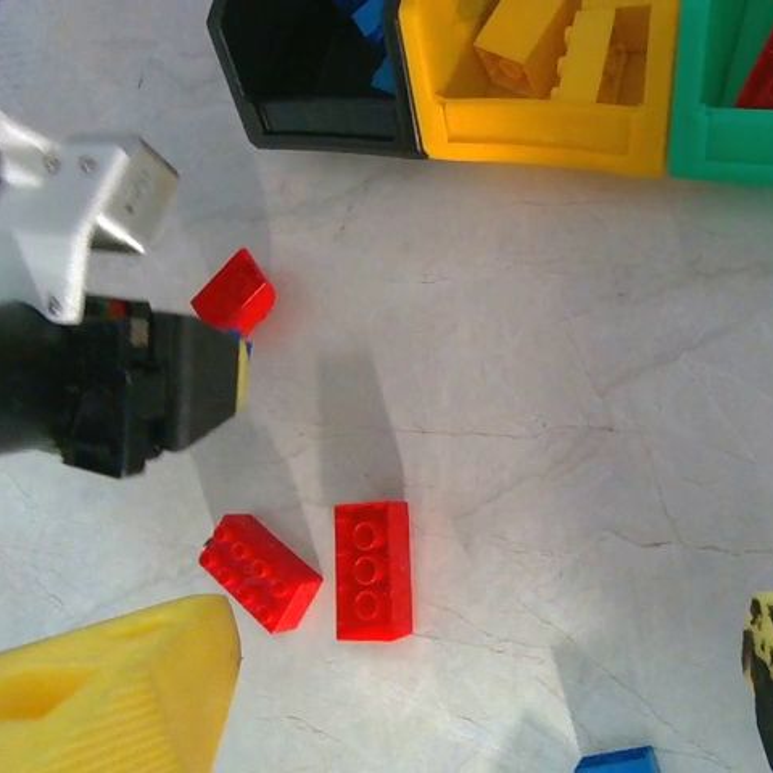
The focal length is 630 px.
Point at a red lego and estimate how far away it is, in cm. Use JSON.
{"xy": [252, 564], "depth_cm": 32.4}
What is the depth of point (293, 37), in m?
0.368
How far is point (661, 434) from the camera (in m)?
0.281
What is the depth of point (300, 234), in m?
0.381
